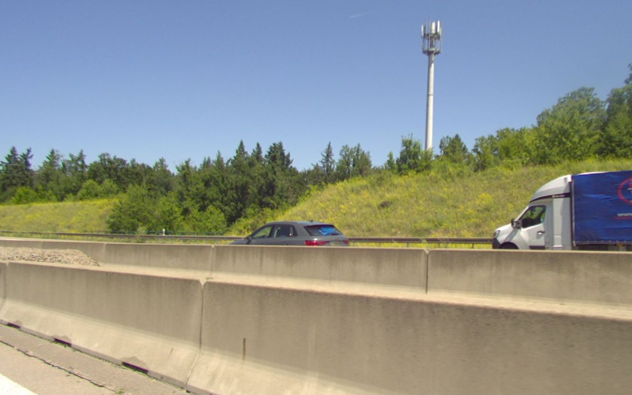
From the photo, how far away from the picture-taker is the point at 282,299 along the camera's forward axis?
9.75 m

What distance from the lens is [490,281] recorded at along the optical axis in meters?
6.83

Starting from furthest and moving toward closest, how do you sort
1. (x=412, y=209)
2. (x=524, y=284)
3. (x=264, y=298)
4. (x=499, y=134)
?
(x=499, y=134) > (x=412, y=209) > (x=264, y=298) > (x=524, y=284)

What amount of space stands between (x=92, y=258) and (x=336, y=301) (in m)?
11.0

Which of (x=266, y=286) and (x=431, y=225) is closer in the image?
(x=266, y=286)

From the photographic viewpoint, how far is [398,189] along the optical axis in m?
39.1

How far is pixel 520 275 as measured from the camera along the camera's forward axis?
6603 millimetres

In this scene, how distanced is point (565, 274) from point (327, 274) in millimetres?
4288

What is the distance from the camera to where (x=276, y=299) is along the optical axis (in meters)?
9.84

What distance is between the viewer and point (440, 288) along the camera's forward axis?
739 centimetres

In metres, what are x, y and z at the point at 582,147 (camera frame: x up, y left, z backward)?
(3.36, -18.08, -32.32)

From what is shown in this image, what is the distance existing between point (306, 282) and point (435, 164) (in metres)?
33.0

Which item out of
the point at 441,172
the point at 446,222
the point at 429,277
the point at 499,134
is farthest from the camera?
the point at 499,134

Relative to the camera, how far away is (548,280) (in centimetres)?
625

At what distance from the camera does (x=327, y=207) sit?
136 feet

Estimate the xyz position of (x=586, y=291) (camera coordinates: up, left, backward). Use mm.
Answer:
(-1154, -3424, -5926)

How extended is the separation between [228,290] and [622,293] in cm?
790

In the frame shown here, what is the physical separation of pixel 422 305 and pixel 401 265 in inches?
29.9

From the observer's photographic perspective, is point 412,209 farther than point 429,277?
Yes

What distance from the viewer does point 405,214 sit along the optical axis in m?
34.9

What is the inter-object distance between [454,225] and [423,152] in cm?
1194

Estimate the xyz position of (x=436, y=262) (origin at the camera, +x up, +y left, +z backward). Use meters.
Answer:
(-0.98, -1.88, -7.50)
